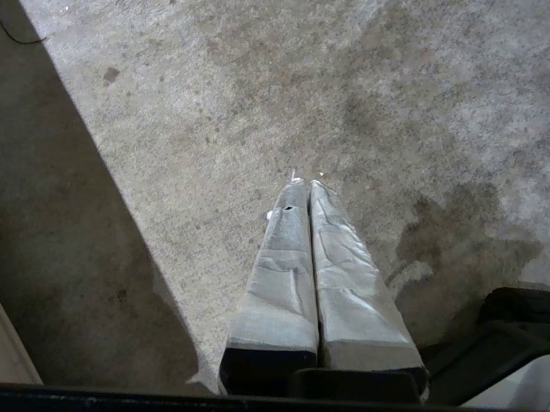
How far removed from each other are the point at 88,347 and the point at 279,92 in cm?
48.4

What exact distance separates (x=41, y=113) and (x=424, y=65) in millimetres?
565

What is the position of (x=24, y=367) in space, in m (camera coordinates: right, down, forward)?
(-0.285, 0.184, 0.411)

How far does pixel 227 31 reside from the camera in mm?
535

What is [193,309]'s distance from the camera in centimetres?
55.8

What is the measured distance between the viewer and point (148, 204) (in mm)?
549

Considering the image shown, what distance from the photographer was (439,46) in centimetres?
53.4

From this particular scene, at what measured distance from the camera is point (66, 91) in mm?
541

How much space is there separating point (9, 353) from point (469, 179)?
2.062 feet

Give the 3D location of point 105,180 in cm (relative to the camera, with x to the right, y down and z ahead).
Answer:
(-25.3, -3.8, 54.7)

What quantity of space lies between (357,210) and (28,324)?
20.93 inches

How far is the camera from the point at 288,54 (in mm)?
536

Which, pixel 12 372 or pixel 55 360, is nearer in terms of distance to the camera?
pixel 12 372

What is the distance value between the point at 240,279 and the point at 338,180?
0.208 m

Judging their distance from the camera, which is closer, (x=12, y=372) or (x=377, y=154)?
(x=12, y=372)

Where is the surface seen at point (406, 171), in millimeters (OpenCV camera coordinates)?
(192, -51, 545)

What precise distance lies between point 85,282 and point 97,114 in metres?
0.255

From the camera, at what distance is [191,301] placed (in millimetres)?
557

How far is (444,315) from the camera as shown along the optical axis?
21.94 inches

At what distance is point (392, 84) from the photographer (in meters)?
0.538
